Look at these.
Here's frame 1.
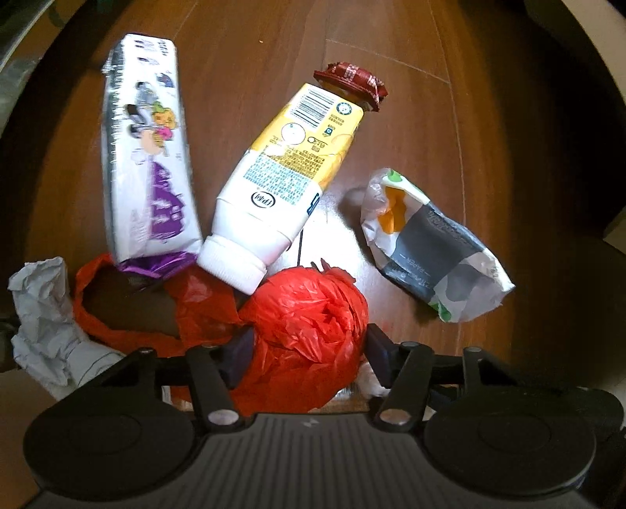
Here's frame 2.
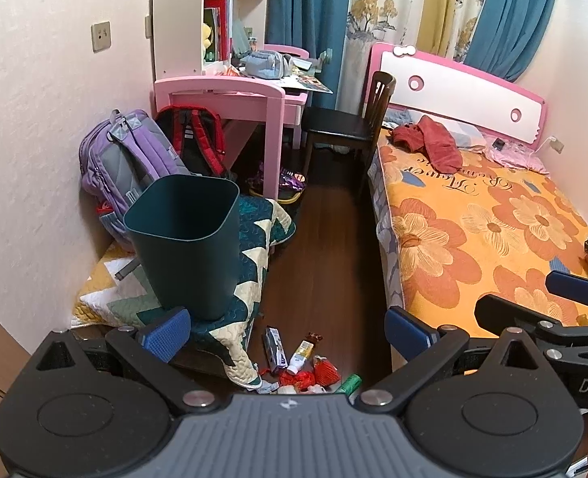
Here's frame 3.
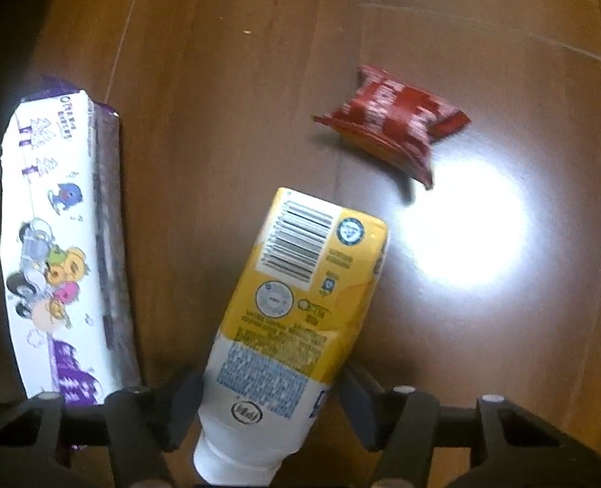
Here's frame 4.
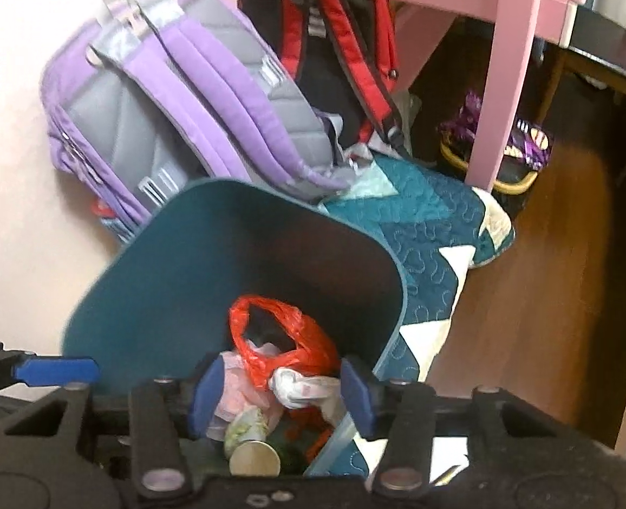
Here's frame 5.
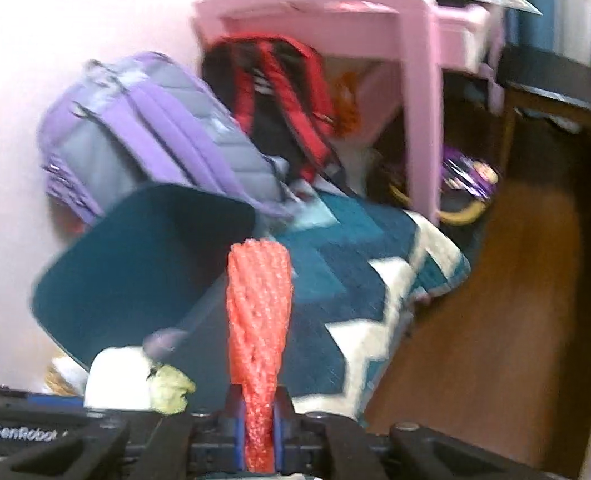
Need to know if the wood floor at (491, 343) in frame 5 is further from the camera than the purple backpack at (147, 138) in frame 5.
yes
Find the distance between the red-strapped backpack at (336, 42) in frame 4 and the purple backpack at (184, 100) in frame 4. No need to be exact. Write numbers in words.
twenty-nine centimetres
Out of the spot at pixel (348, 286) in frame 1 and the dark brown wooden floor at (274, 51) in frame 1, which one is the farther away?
the dark brown wooden floor at (274, 51) in frame 1
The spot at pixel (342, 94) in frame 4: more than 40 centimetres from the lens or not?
yes
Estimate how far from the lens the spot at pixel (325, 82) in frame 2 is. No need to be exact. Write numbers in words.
one hundred eighty-eight centimetres
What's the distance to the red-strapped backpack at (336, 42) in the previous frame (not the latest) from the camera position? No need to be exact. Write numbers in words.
fifty-eight centimetres
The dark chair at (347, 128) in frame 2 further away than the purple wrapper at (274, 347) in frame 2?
yes
